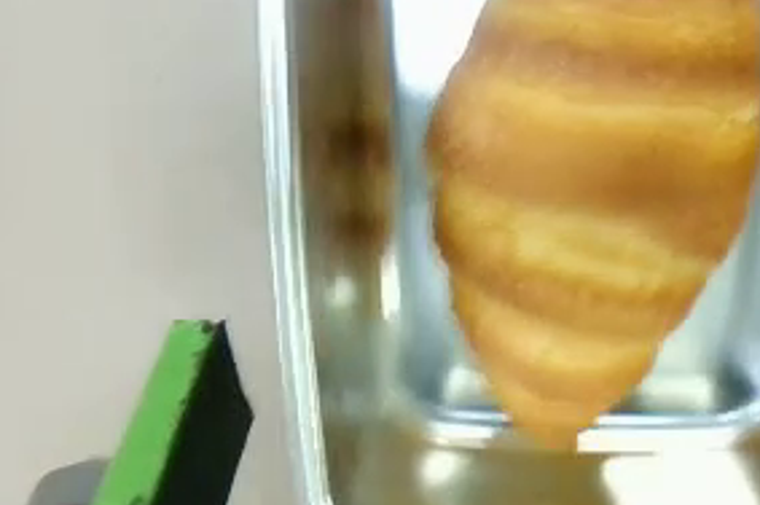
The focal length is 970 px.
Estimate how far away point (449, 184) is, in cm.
19.4
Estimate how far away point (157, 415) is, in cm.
11.0
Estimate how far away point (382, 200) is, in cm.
23.0
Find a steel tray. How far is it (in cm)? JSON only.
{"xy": [318, 350], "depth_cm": 19.4}
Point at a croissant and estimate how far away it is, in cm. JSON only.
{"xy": [600, 114], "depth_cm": 17.9}
